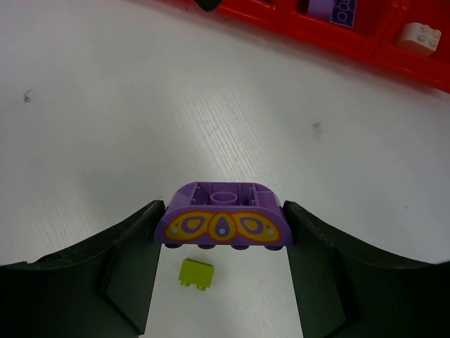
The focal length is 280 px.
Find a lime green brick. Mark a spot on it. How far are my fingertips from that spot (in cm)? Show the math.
Where the fingertips would meet: pixel (222, 206), depth ~ 14.9 cm
Lime green brick: pixel (195, 272), depth ~ 26.5 cm
Ahead = object depth - fingertip depth = 26.5 - 14.9 = 11.6 cm
Right of the fingertips ~ -2.6 cm
Down from the fingertips ~ 8.0 cm
Distance = sqrt(ahead**2 + right**2 + down**2) = sqrt(11.6**2 + (-2.6)**2 + 8.0**2) = 14.3 cm
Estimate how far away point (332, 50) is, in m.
0.348
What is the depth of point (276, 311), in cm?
28.9
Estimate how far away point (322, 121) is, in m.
0.348
